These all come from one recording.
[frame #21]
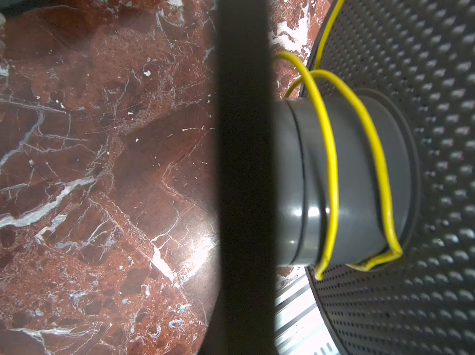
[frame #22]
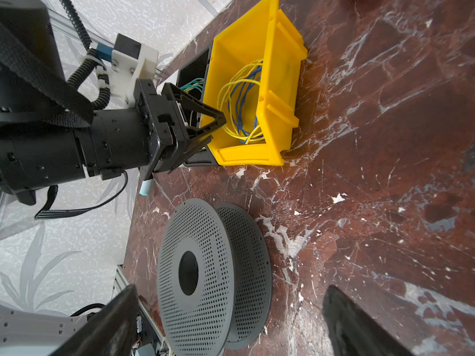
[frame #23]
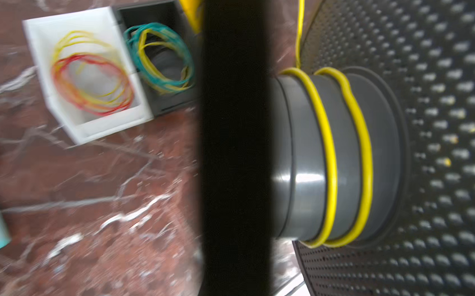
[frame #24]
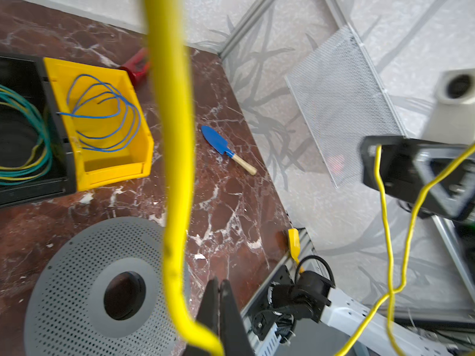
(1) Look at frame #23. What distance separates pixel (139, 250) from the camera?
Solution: Approximately 11.9 inches
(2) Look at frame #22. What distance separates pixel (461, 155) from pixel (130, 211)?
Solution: Approximately 34.2 inches
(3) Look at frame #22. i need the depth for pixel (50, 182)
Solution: Approximately 6.2 inches
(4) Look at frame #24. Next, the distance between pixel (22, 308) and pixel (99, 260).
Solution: Approximately 4.2 inches
